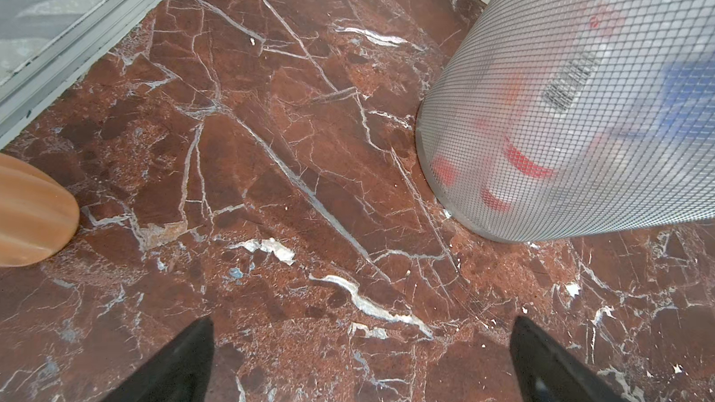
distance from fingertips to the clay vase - 20.6 cm
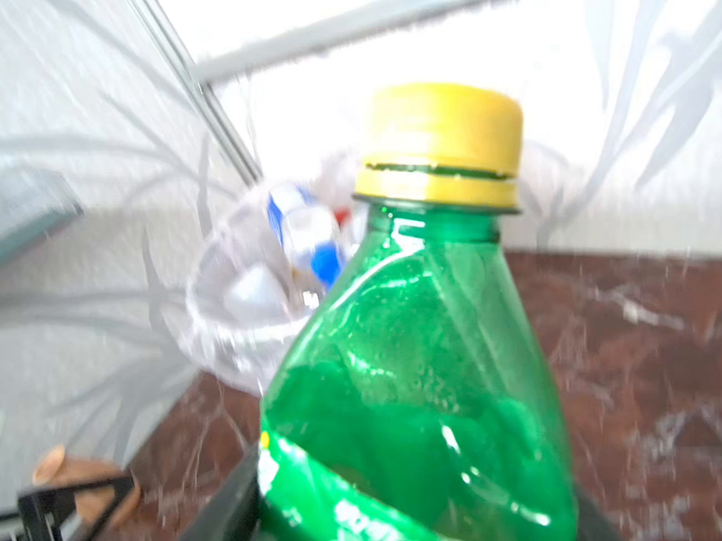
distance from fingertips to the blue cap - 24.3 cm
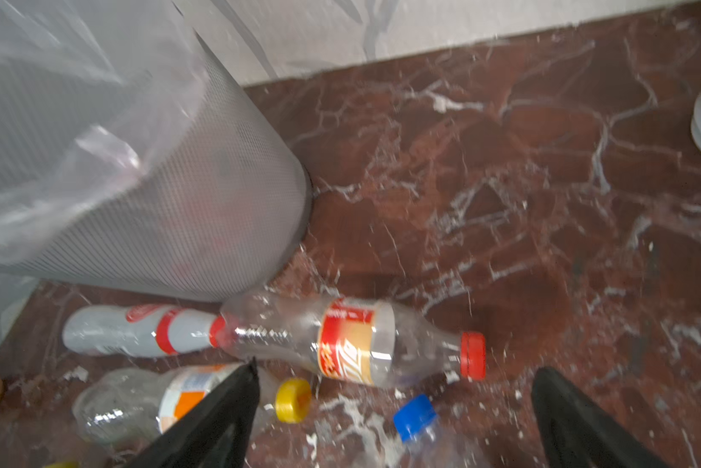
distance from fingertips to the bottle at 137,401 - 32.0 cm
